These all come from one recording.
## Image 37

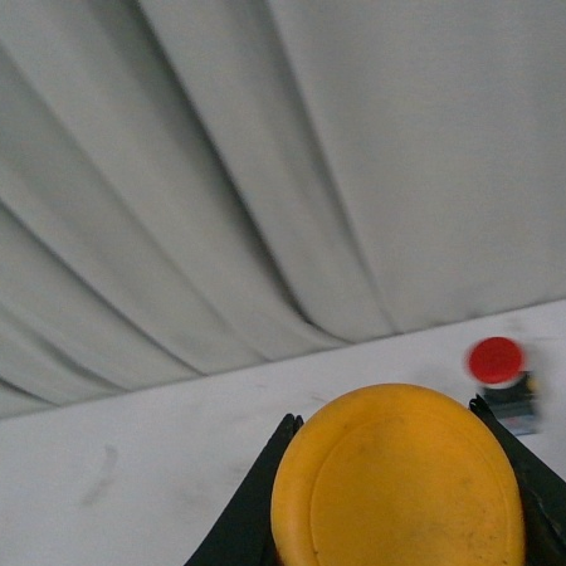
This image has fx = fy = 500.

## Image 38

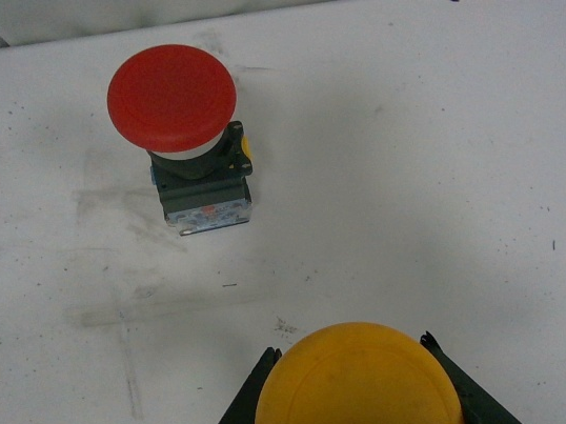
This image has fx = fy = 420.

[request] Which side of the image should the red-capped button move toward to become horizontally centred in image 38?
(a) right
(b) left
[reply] a
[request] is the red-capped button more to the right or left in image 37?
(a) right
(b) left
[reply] a
